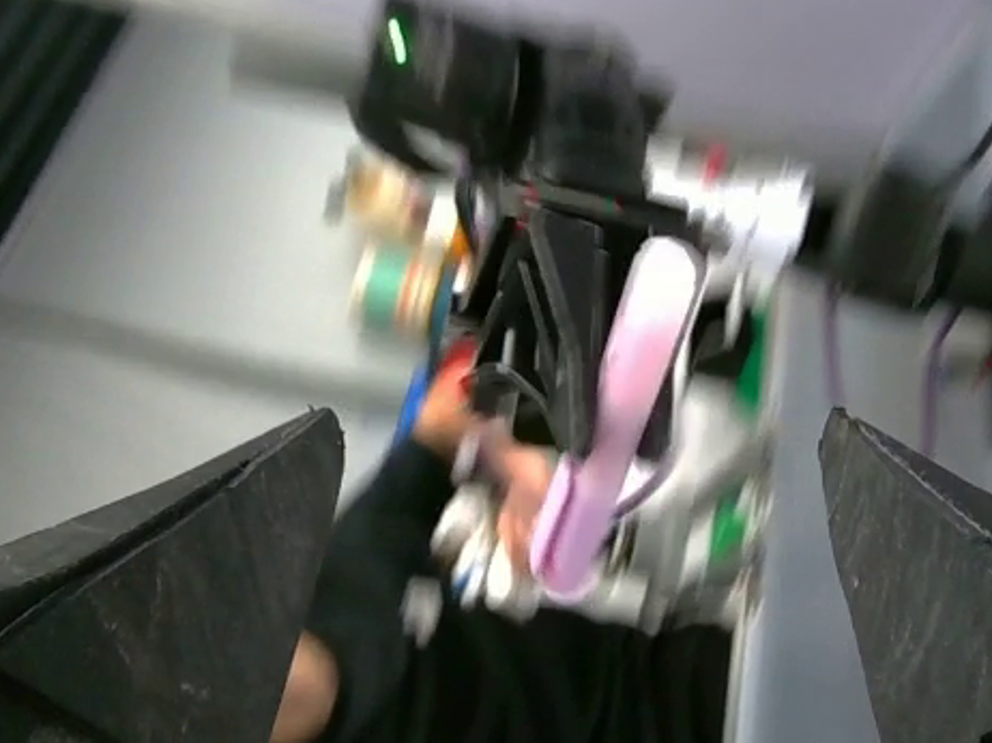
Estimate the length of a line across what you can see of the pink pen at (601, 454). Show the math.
Physical size ≈ 11.2 cm
Opposite edges: (549, 594), (681, 242)
Size in the image = √((681 − 549)² + (594 − 242)²) = 376 px
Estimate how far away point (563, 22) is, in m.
0.795
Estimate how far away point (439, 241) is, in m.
2.750
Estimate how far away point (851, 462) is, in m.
0.132
